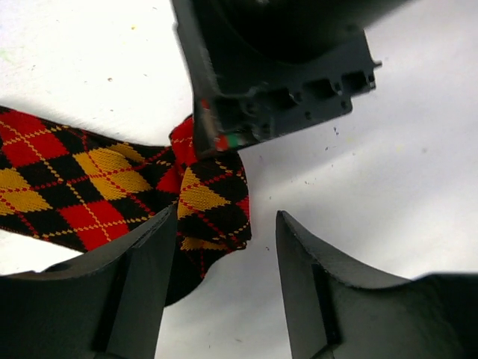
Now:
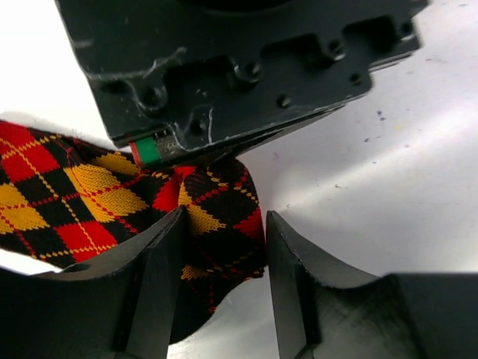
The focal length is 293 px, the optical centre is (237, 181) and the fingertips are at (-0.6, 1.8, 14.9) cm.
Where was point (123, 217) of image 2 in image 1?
[134, 194]
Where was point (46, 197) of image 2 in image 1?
[50, 182]
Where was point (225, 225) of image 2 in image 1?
[230, 202]
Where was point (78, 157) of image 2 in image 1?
[94, 143]
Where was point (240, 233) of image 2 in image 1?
[240, 209]
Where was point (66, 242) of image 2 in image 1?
[69, 222]
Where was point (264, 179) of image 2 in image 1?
[251, 174]
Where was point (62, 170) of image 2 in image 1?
[71, 156]
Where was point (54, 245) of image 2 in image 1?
[57, 225]
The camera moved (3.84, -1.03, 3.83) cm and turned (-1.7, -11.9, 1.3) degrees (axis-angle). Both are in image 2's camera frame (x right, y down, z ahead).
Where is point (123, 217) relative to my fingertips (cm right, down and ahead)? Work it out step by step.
Same point in image 1: (134, 194)
Lens distortion: small
Corrected for the turn = (134, 194) rotated by (1.7, 11.9, -1.3) degrees = (199, 186)
Parallax in x = 199 − 123 = 76 px
Pixels from centre = 199 − 237 = -38 px
Depth = (focal length × move right − pixels from centre × move ahead) / parallax = (293 × 3.84 − (-38) × 3.83) / 76 = (1125.12 − (-145.54)) / 76 = 1270.66 / 76 = 16.7 cm
Right of the camera = (x − centre x) × depth / focal length = (123 − 237) × 16.7 / 293 = -6.5 cm
Down from the camera = (y − centre y) × depth / focal length = (217 − 181) × 16.7 / 293 = 2.1 cm
Offset = (right, down, depth) − fingertips = (-6.5, 2.1, 16.7) − (-0.6, 1.8, 14.9) = (-5.9, 0.3, 1.8) cm
Would closing now pinch that exact spot? no
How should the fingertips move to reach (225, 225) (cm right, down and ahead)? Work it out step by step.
Same point in image 1: (230, 202)
Lens distortion: small
Corrected for the turn = (230, 202) rotated by (1.7, 11.9, -1.3) degrees = (292, 193)
Parallax in x = 292 − 225 = 67 px
Pixels from centre = 292 − 237 = 55 px
Depth = (focal length × move right − pixels from centre × move ahead) / parallax = (293 × 3.84 − 55 × 3.83) / 67 = (1125.12 − 210.65) / 67 = 914.47 / 67 = 13.6 cm
Right of the camera = (x − centre x) × depth / focal length = (225 − 237) × 13.6 / 293 = -0.6 cm
Down from the camera = (y − centre y) × depth / focal length = (225 − 181) × 13.6 / 293 = 2.0 cm
Offset = (right, down, depth) − fingertips = (-0.6, 2.0, 13.6) − (-0.6, 1.8, 14.9) = (0.0, 0.2, -1.3) cm
Would closing now pinch that exact spot? yes
